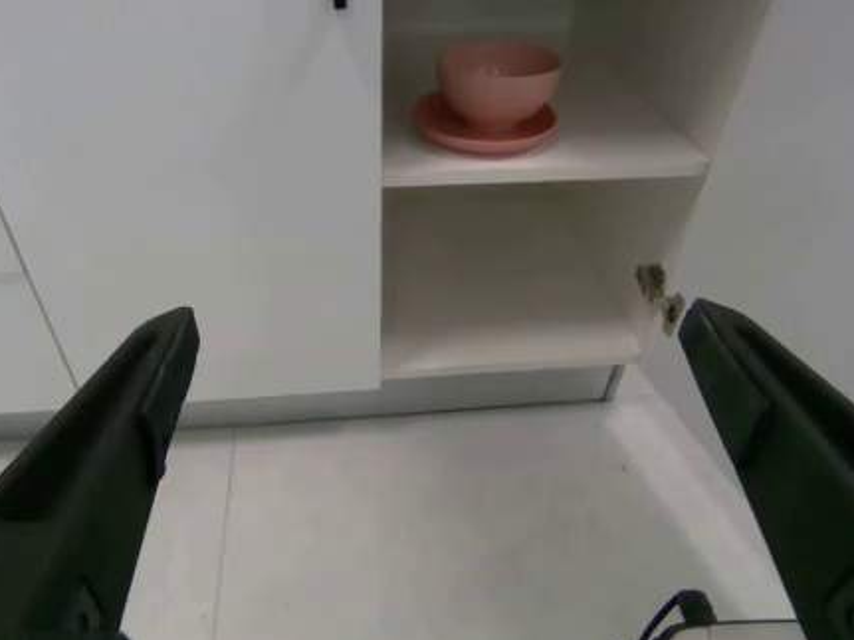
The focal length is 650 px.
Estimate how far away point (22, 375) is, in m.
0.794
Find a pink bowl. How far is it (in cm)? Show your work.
Position in the image: (508, 96)
Endpoints: (440, 86), (555, 86)
Size in pixels = 555 - 440 = 115 px
Real size ~ 12.9 cm
Depth = focal length * real size / size in pixels = 650 * 12.9 / 115 = 72.9 cm
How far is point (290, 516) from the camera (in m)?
0.852
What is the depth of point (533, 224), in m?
1.106
